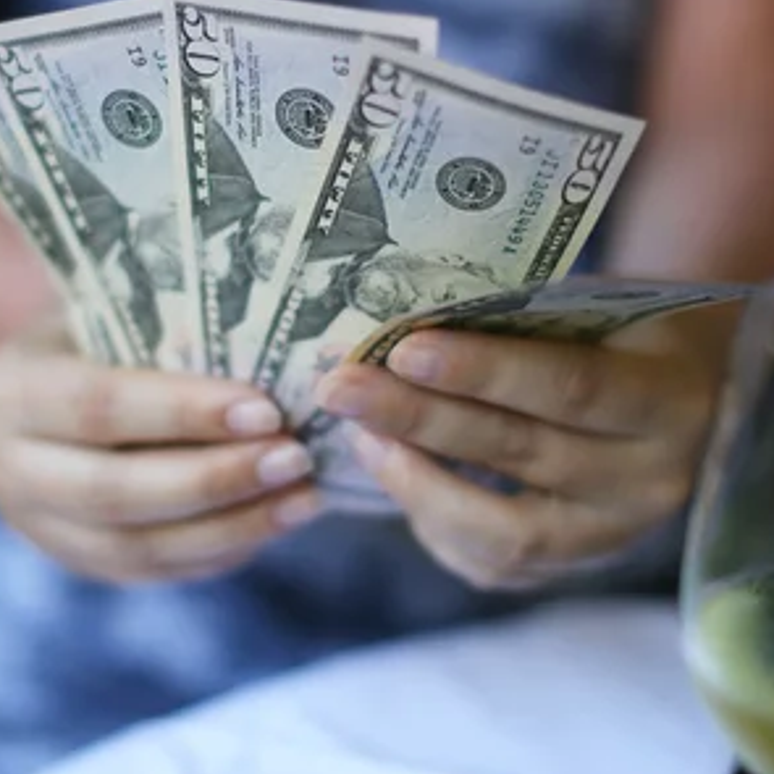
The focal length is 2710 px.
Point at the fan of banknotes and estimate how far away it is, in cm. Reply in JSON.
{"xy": [287, 190], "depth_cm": 65.4}
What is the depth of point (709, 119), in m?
0.927
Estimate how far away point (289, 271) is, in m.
0.668
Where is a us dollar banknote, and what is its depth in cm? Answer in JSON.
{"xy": [502, 318], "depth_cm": 64.2}
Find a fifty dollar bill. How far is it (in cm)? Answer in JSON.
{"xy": [253, 142], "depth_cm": 64.7}
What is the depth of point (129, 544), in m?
0.737
